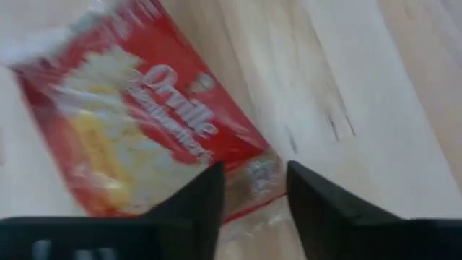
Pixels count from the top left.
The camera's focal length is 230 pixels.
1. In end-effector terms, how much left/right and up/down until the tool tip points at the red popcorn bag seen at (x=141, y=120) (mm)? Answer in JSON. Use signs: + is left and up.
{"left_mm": 67, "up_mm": 12}
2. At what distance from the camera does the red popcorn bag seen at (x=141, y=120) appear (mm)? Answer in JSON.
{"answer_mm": 143}
